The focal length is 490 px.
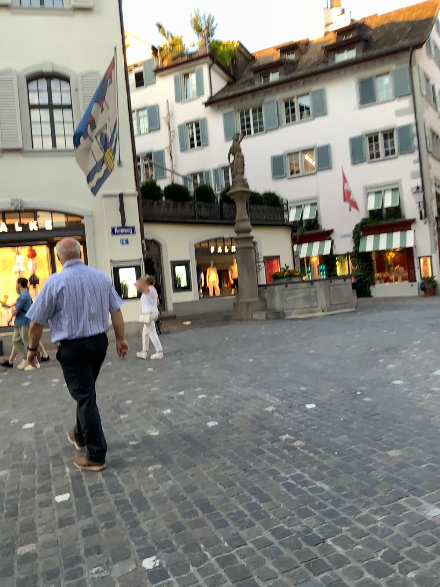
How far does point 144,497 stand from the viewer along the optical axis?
3008 mm

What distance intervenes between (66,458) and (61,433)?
0.69 metres

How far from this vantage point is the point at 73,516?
286 centimetres

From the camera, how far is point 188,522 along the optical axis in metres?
2.67

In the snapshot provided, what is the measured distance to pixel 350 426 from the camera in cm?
393

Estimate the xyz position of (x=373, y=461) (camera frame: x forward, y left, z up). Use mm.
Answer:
(3236, -1024, -1151)

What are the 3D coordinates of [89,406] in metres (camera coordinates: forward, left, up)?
(3.55, 0.94, -0.86)

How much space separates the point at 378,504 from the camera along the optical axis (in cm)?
268

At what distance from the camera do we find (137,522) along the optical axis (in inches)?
107

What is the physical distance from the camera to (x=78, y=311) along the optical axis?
3.53m

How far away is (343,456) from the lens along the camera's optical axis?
11.0 feet

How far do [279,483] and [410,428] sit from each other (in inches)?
53.0

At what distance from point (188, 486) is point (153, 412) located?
176 centimetres

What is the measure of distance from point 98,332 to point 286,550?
1960 millimetres

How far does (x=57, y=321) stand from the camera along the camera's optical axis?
3.52 metres

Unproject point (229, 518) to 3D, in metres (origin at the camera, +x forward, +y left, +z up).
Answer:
(2.68, -0.06, -1.27)
